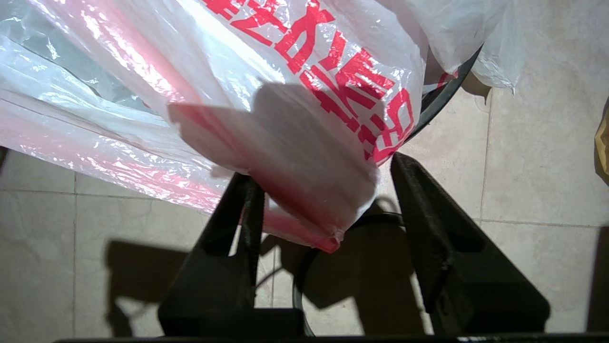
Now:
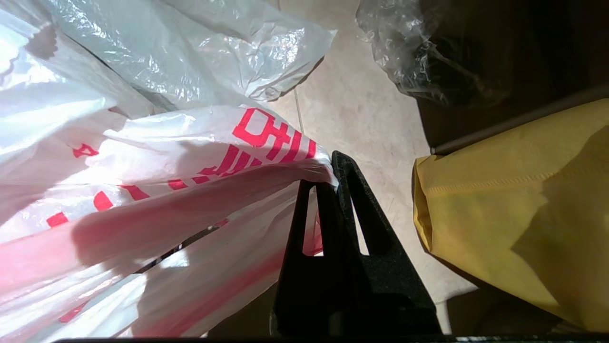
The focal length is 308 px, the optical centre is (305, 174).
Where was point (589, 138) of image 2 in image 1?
out of view
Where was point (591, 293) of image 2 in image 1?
out of view
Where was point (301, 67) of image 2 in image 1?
out of view
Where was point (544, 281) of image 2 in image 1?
out of view
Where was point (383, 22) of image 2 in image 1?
out of view
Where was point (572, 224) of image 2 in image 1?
out of view
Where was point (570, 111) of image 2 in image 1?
out of view
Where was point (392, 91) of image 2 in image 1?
out of view
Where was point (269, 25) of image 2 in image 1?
out of view
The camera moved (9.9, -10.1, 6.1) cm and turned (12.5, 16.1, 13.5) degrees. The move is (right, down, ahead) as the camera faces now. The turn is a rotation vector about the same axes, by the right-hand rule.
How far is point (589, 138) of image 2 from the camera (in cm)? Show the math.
In image 1: out of view, so can't triangulate
Depth by eye ≈ 26.7 cm
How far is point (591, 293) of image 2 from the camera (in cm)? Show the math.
In image 1: out of view, so can't triangulate
Depth by eye ≈ 33.1 cm
